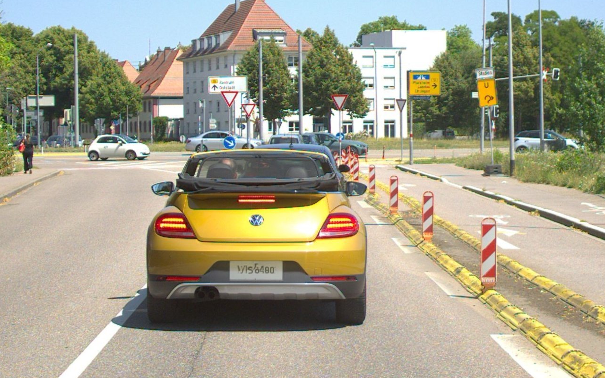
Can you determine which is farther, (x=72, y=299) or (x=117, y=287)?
(x=117, y=287)

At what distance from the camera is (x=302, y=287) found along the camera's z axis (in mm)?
11960

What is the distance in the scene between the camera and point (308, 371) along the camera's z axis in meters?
11.1

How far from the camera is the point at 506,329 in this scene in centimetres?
1356

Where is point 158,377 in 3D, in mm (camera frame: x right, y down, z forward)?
(-950, 1236, 10714)

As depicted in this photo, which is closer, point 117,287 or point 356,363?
point 356,363

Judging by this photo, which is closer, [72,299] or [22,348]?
[22,348]

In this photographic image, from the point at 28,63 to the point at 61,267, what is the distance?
665 inches

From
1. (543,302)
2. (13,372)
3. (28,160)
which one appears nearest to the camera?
(13,372)

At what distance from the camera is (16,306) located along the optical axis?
15463mm

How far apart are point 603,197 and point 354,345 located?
933 inches

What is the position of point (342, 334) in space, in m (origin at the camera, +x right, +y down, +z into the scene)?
(0.32, 1.15, 12.83)

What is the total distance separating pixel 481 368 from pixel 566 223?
1790cm

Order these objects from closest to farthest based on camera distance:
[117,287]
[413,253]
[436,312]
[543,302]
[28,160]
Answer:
[436,312] < [543,302] < [117,287] < [413,253] < [28,160]

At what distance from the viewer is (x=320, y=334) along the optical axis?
42.4 ft

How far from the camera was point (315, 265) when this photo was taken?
39.8 ft

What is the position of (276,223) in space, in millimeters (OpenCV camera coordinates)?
(-198, 262, 12298)

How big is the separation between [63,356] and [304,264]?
6.21ft

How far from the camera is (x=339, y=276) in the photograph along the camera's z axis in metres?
12.2

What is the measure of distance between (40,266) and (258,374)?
32.0 feet

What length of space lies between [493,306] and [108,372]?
5462mm

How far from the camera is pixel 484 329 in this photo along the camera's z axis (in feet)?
44.3

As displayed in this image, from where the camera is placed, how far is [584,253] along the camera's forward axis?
2208 centimetres
